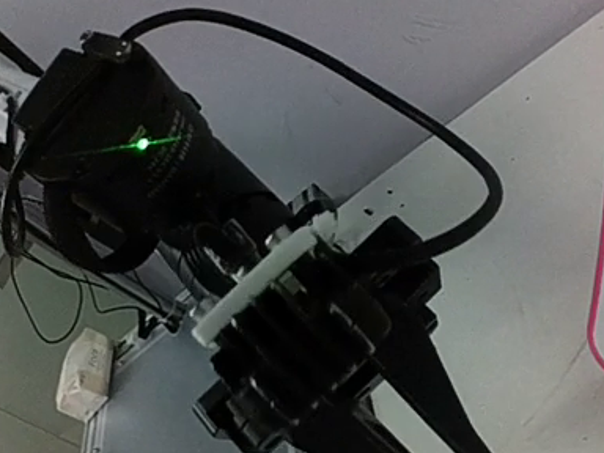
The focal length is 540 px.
The depth of the spot at pixel (170, 346) is 0.822 m.
Of the spot at pixel (99, 373) and the spot at pixel (335, 444), the one farther from the camera is the spot at pixel (99, 373).
From the viewpoint of this photo, the spot at pixel (187, 423) is 0.675 m away.
Looking through the camera, the spot at pixel (10, 69) is about 0.377 m away.
